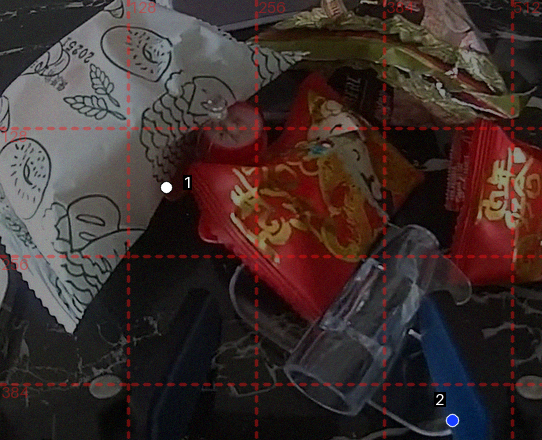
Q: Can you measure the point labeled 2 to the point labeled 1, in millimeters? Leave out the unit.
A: 96
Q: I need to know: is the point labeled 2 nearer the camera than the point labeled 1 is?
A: yes
